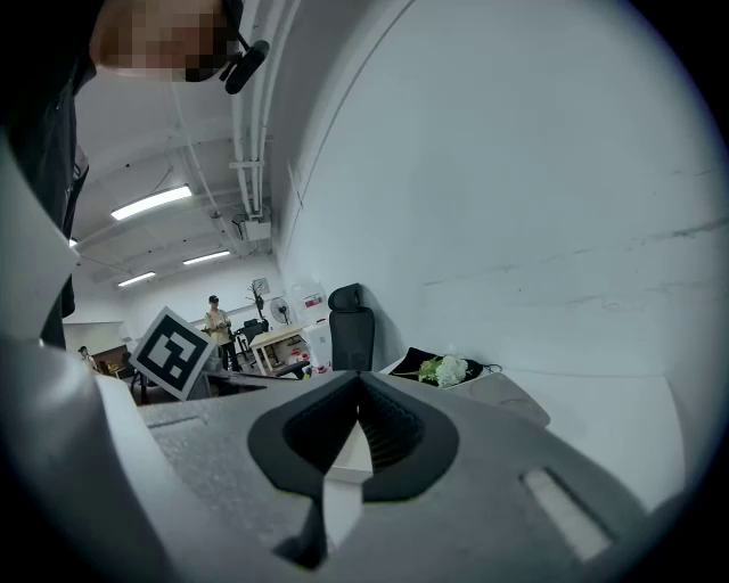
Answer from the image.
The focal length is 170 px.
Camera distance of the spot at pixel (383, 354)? 103.5cm
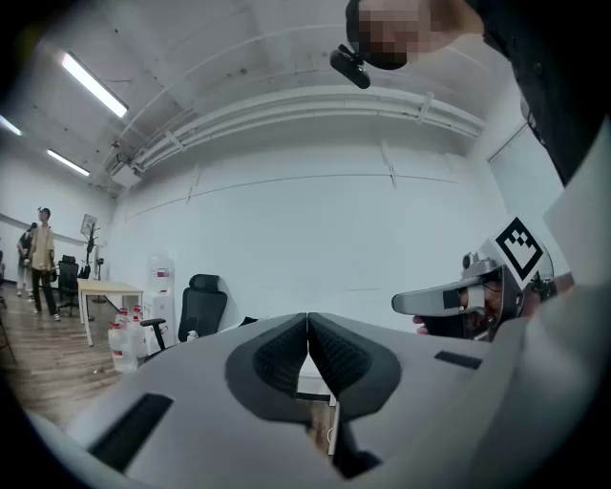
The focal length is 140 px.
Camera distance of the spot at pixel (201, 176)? 170.8cm
